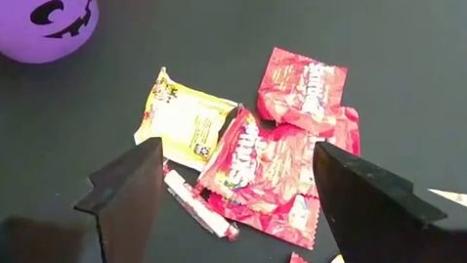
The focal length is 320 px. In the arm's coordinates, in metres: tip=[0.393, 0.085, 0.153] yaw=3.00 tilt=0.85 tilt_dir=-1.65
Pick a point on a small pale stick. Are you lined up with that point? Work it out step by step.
Small pale stick: at (194, 203)
Spot straight below the gripper: (240, 212)
Offset right in the image ~ -0.035 m
Offset up in the image ~ 0.006 m
Image right, in the arm's axes = (cos(yaw), sin(yaw)) = (cos(3.00), sin(3.00)) = (-0.990, 0.141)
Image up, in the arm's axes = (-sin(yaw), cos(yaw)) = (-0.141, -0.990)
Move = offset right * image right + offset up * image up = -0.035 * (-0.990, 0.141) + 0.006 * (-0.141, -0.990) = (0.034, -0.011) m
Target = tip + move = (0.393, 0.085) + (0.034, -0.011) = (0.427, 0.074) m
Distance to move = sqrt(0.034**2 + (-0.011)**2) = 0.036 m
Lined up (within 0.02 m)? 0.036 >= 0.02, so no
